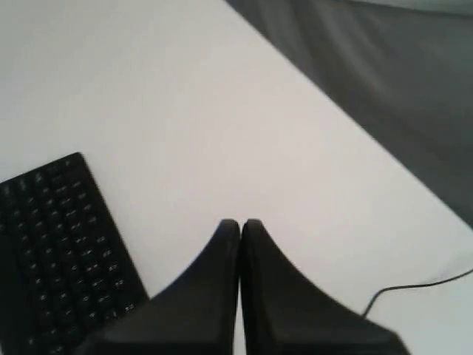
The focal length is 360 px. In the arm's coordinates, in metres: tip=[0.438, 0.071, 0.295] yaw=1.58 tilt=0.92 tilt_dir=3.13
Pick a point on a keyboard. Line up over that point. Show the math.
Keyboard: pixel (59, 252)
Where the gripper would land: (223, 354)
Gap right in the image ≈ -0.186 m
Gap up in the image ≈ 0.100 m
Image right, in the arm's axes = (cos(yaw), sin(yaw)) = (cos(1.58), sin(1.58)) = (-0.009, 1.000)
Image up, in the arm's axes = (-sin(yaw), cos(yaw)) = (-1.000, -0.009)
Move = gap right × image right + gap up × image up = -0.186 × (-0.009, 1.000) + 0.100 × (-1.000, -0.009) = (-0.098, -0.187) m
Target = tip + move = (0.438, 0.071) + (-0.098, -0.187) = (0.340, -0.116) m
Distance to move = √((-0.098)² + (-0.187)²) = 0.211 m
Lined up before moving (within 0.02 m)? 0.211 ≥ 0.02, so no
